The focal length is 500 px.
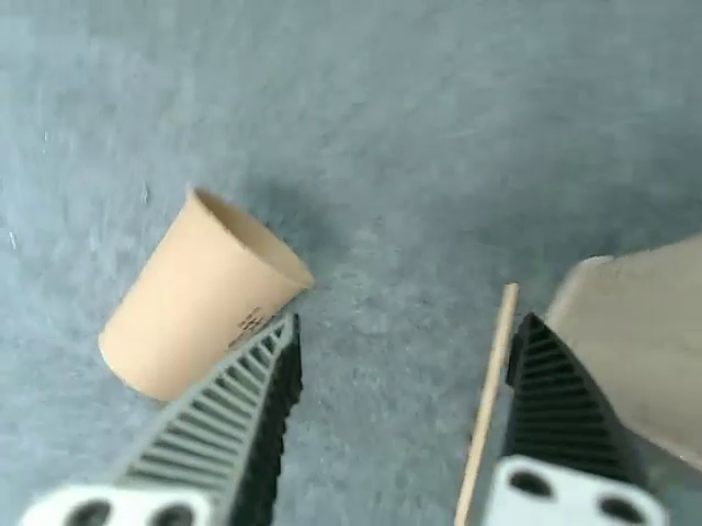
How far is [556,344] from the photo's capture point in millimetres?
114

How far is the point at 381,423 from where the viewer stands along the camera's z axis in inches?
10.62

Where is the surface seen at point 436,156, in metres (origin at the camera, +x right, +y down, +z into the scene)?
(0.053, -0.056, 0.273)

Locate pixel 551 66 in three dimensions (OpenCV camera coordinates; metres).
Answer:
(0.116, -0.105, 0.275)

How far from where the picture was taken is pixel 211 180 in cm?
28.5

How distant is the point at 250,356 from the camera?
11.1 centimetres

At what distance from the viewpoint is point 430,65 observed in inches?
10.98

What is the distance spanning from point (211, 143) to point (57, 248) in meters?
0.107

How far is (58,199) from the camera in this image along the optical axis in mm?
291

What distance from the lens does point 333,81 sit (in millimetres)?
283

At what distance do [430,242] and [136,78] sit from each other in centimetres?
19.5

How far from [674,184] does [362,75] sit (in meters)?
0.178

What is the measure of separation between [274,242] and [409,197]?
0.077m

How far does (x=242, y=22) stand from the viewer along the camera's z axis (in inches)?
11.51

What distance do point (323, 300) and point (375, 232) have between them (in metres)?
0.046

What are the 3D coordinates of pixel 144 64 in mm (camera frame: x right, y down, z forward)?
(-114, -113, 293)

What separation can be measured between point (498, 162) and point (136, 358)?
0.212 m

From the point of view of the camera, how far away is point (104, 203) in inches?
11.39
